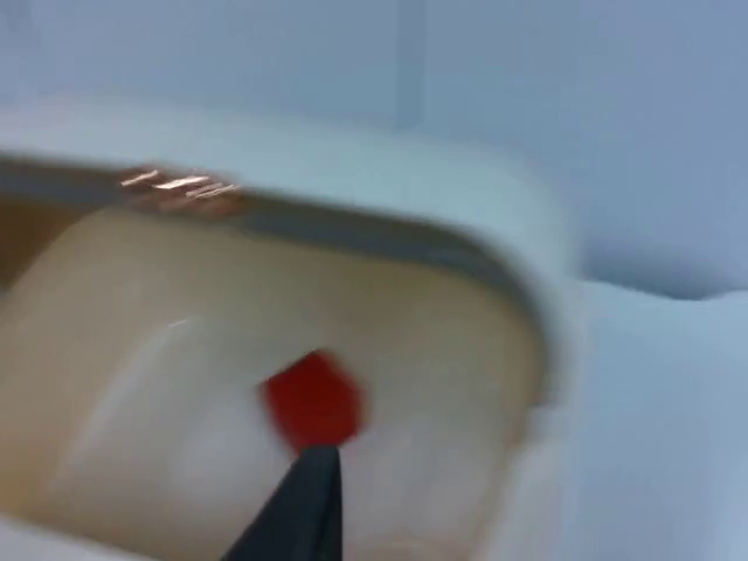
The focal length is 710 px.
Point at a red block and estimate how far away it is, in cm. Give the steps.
Pixel: (311, 399)
Edges: (295, 364), (335, 444)
Size in pixels = √((335 - 295)² + (444 - 364)²) = 89 px
Physical size ≈ 6.4 cm
Distance = focal length × physical size / size in pixels = 710 × 6.4 / 89 = 51.1 cm
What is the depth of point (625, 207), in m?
0.545
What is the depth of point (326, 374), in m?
0.491
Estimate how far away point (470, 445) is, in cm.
47.7
